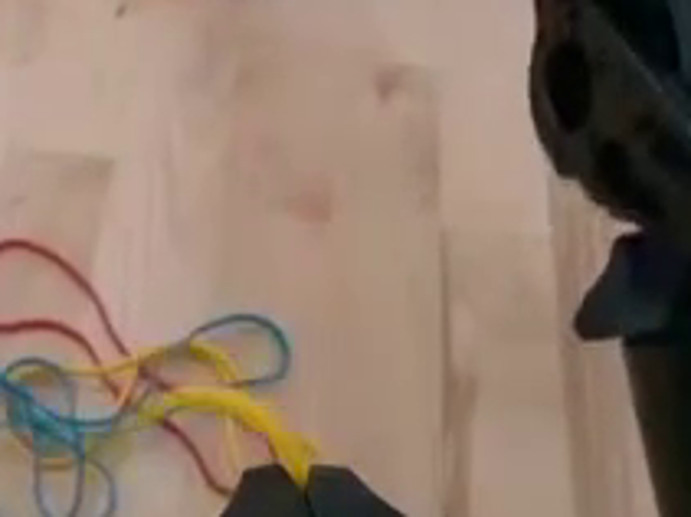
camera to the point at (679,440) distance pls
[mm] 211
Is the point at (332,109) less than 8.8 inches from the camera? No
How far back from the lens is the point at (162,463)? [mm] 373
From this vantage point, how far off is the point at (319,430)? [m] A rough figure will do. 0.39
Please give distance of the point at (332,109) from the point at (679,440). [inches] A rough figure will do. 12
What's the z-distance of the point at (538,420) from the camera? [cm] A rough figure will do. 41
